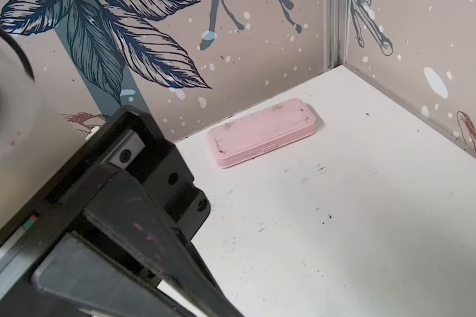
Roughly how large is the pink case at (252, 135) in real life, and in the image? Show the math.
True size ≈ 20.3 cm
Endpoints: (211, 151), (311, 113)
Size in pixels = √((311 - 211)² + (151 - 113)²) = 107 px
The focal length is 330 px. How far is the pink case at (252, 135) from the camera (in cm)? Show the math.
Distance = focal length · true size / size in pixels = 330 · 20.3 / 107 = 62.6 cm
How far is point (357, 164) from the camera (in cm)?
57.6
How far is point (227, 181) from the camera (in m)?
0.598
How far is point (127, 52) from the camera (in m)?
0.613
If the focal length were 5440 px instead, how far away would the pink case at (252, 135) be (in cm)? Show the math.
Distance = focal length · true size / size in pixels = 5440 · 20.3 / 107 = 1032.1 cm
